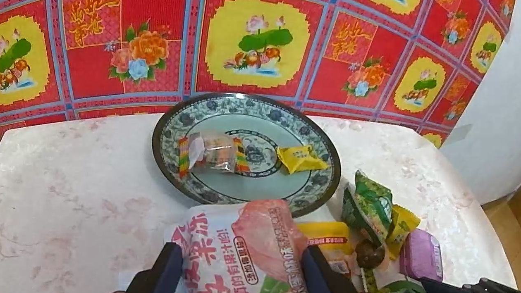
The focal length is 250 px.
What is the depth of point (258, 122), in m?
0.28
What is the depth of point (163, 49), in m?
0.23
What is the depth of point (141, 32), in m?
0.21
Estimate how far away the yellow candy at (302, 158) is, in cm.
23.0
